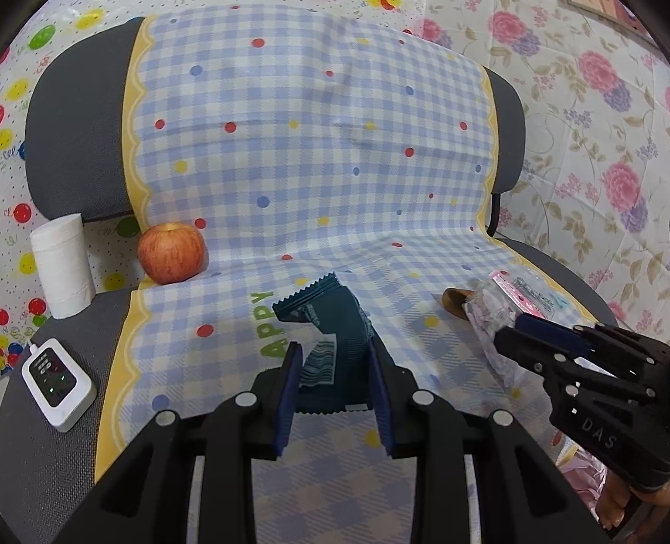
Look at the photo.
Query: Could you work out the distance between the point at 278,195 and the point at 120,341? Answer in mm. Tell me briefly.
Result: I'd say 239 millimetres.
Query: Give me the depth of the point at 197,271. Answer in mm. Tell me briefly.
Result: The depth is 280 millimetres.
Query: What is the distance between the camera and the point at 439,91? Answer in mm. Tell me briefly.
Result: I'd estimate 334 millimetres.
Query: which is nearer, the point at 278,195 or the point at 120,341
Tell me briefly.
Result: The point at 120,341 is closer to the camera.
Query: Guess how far the point at 247,102 is from the lens. Answer in mm. Tell me briefly.
Result: About 242 millimetres from the camera.
Query: what is distance of the point at 281,246 to the camera
Answer in mm. Tell me briefly.
Result: Approximately 352 millimetres.
